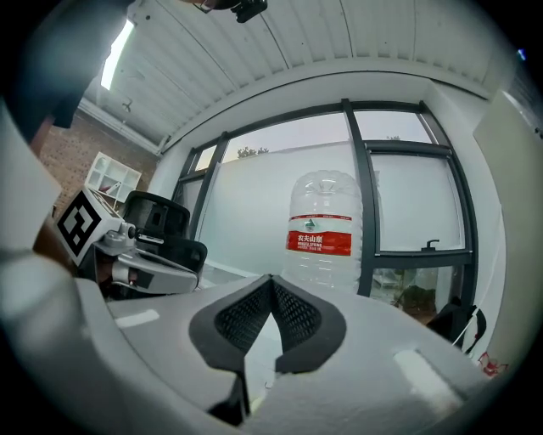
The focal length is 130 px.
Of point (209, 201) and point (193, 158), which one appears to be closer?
point (209, 201)

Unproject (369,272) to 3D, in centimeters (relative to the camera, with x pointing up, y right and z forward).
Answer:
(-35.0, 59.1, 62.0)

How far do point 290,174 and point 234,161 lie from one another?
81.0 centimetres

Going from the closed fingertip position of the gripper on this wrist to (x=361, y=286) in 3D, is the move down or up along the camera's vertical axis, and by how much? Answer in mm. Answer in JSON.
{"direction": "down", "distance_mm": 382}

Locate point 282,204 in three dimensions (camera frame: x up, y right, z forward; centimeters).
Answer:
(7.9, 9.5, 106.0)

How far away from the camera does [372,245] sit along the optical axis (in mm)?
654

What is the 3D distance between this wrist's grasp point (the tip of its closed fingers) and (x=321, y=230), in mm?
238

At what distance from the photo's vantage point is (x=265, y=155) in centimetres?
129.7

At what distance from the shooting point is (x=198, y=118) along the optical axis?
157.3cm

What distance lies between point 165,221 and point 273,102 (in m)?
1.60

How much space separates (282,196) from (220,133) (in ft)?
5.26

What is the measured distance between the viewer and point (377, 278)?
24.63 inches

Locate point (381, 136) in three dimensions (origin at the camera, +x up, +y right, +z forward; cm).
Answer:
(66.7, 95.3, 80.3)

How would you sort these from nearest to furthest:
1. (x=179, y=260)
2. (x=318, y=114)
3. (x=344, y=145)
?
(x=179, y=260)
(x=344, y=145)
(x=318, y=114)

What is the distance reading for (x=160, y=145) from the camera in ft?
6.61

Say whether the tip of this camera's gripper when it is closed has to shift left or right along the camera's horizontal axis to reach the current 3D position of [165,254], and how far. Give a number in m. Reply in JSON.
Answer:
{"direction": "left", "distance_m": 0.431}

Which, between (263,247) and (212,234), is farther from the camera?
(212,234)

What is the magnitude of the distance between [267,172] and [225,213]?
0.62m

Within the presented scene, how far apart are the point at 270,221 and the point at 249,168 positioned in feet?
2.17

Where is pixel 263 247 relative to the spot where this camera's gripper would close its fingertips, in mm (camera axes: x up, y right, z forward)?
(-225, -53, 931)

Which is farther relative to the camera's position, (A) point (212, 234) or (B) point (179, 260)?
(A) point (212, 234)

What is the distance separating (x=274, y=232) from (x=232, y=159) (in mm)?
1148

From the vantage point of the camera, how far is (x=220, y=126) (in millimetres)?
1634

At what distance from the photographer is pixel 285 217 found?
1.01 meters

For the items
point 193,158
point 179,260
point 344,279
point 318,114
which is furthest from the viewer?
point 193,158

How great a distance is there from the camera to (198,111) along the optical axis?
156.2 centimetres

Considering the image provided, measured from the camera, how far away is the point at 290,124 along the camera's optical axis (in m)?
1.27
